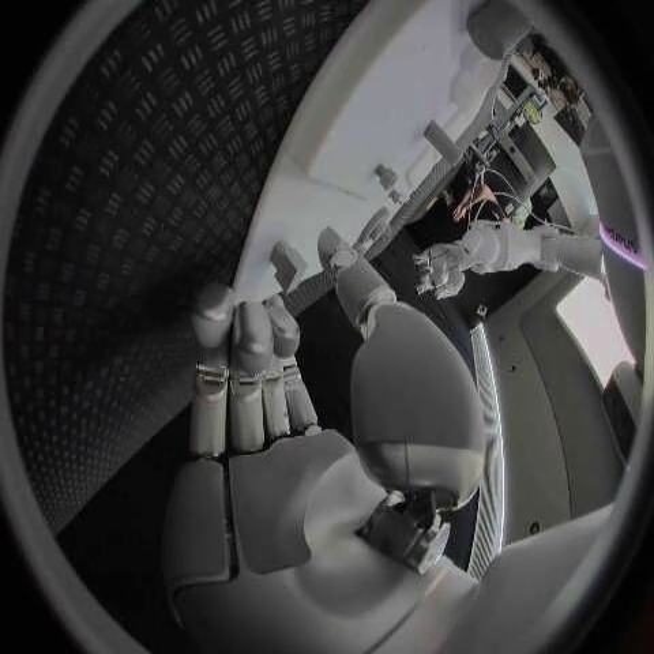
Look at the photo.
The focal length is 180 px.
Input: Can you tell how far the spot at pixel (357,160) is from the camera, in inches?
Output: about 3.5 inches
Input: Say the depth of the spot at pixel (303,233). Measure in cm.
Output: about 14.2 centimeters
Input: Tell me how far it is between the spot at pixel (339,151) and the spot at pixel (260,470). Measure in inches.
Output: about 4.7 inches
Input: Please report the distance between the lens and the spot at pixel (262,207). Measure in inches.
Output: about 3.4 inches
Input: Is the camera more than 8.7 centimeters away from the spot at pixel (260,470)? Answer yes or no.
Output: no
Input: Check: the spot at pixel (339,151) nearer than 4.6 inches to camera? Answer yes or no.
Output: yes
